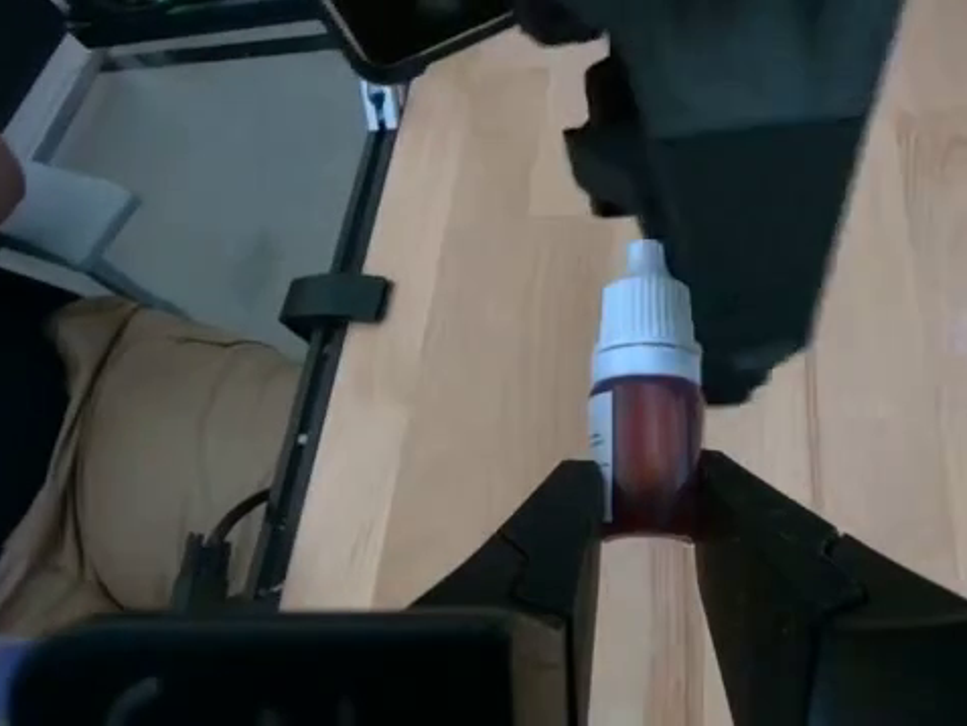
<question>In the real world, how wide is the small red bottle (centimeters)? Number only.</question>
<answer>1.6</answer>
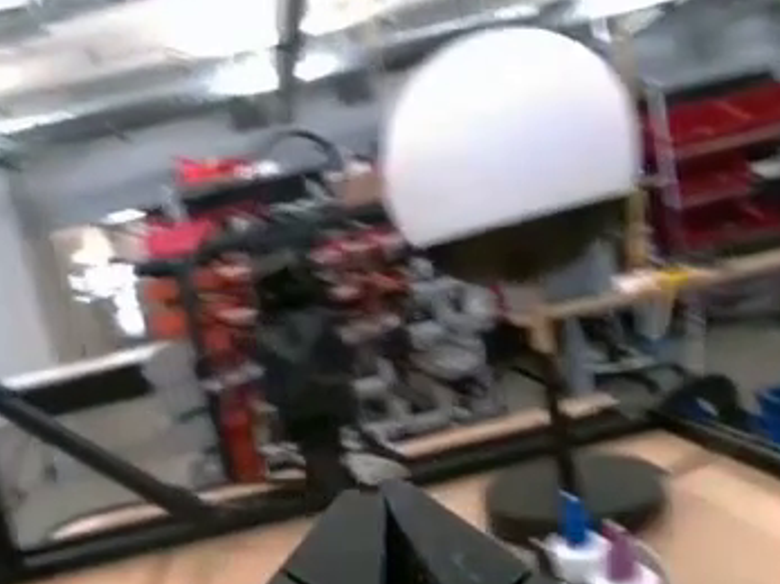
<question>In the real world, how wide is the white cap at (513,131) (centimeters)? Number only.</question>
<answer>18.5</answer>
